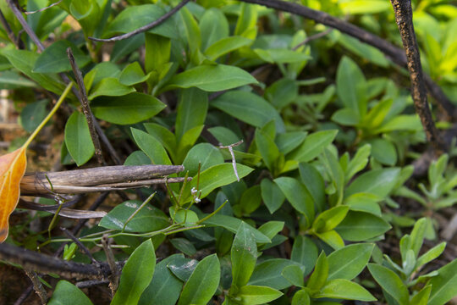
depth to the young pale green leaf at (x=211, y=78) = 40 cm
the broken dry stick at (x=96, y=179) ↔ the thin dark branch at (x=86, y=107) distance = 4 cm
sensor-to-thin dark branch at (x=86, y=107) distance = 36 cm
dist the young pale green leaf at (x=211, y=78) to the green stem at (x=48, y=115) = 10 cm
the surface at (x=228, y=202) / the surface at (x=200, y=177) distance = 4 cm
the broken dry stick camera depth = 35 cm
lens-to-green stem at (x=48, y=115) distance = 38 cm
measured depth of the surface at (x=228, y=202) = 39 cm
